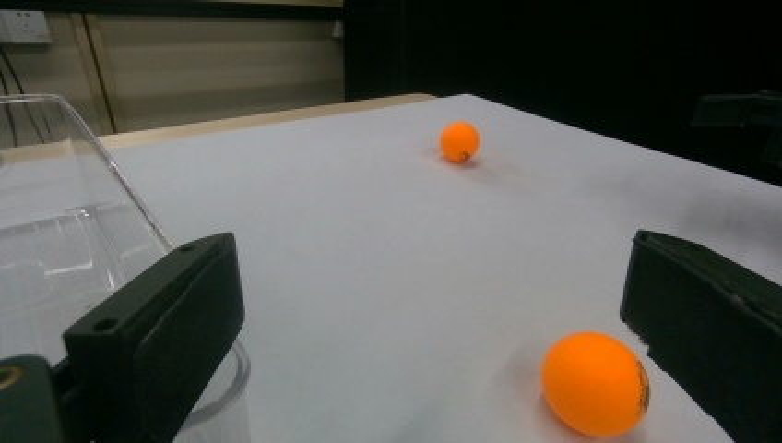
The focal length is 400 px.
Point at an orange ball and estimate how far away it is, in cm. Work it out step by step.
Position in the image: (460, 139)
Edge pixels: (460, 122), (460, 161)
Size in the image = 161 − 122 = 39 px
Actual size ≈ 3.9 cm
Distance from the camera = focal length × actual size ÷ size in the image = 400 × 3.9 ÷ 39 = 40.0 cm
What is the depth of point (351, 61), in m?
1.44
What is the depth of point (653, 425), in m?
0.17
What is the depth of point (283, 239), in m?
0.27
